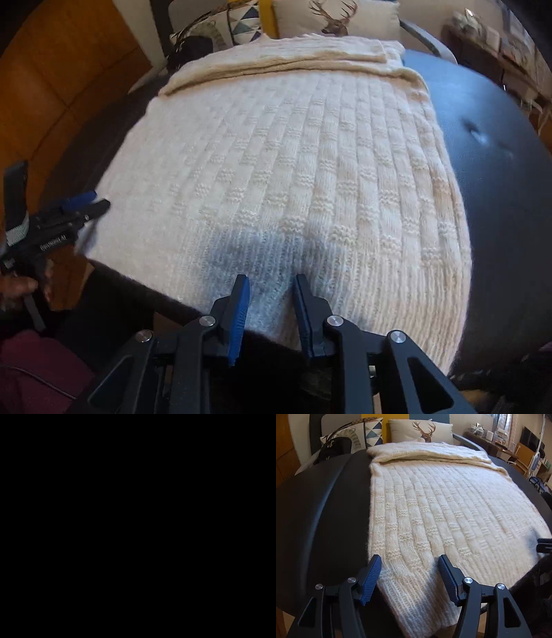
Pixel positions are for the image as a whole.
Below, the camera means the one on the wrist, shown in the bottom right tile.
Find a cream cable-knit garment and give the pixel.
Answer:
[439,514]

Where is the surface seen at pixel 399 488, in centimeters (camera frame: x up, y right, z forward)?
(6.3, -2.4, 19.1)

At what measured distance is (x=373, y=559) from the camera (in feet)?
0.33

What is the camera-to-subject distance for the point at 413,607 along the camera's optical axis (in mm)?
90

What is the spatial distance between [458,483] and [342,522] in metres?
0.22

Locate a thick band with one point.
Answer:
(430, 454)

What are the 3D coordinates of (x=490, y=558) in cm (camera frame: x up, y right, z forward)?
(-4.0, 9.7, 12.3)

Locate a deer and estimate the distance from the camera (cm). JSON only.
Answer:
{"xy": [422, 431], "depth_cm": 65.6}

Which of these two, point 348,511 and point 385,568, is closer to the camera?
point 385,568

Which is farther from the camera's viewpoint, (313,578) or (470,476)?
(470,476)

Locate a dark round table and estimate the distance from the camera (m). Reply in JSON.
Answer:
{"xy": [314, 523], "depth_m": 0.161}

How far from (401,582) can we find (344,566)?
0.239 feet

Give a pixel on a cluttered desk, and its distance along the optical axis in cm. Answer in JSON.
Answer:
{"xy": [487, 441], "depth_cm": 80.9}

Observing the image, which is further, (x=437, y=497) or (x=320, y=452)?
(x=320, y=452)

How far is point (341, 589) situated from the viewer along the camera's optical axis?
60 millimetres

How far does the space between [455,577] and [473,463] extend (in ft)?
1.16

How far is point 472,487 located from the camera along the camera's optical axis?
0.704 ft

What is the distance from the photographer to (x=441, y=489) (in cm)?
19.8

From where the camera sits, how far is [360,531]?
0.15 metres

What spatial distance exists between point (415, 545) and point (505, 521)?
0.544 ft

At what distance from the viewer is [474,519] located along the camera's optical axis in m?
0.16

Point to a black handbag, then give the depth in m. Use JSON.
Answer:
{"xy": [338, 446], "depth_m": 0.520}

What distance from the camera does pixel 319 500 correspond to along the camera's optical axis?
20.0cm
